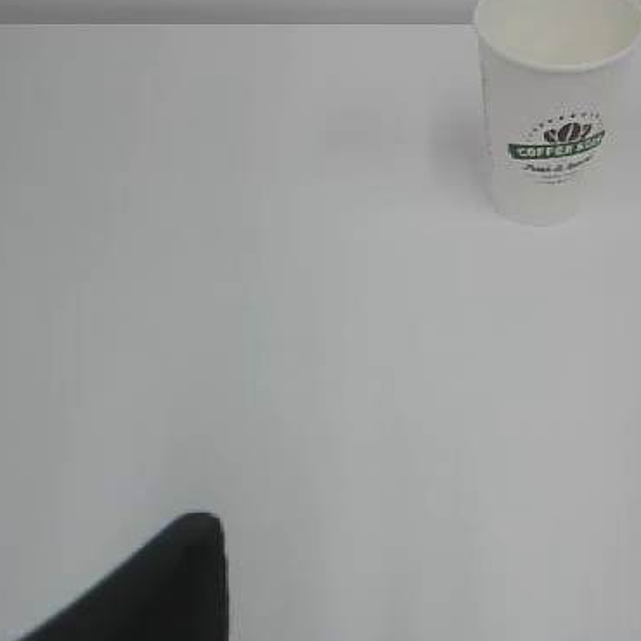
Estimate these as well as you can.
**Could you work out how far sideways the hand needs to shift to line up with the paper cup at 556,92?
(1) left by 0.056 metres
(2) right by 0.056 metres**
(2) right by 0.056 metres

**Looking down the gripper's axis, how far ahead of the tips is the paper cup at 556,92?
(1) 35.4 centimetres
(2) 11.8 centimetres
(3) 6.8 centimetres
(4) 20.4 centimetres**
(1) 35.4 centimetres

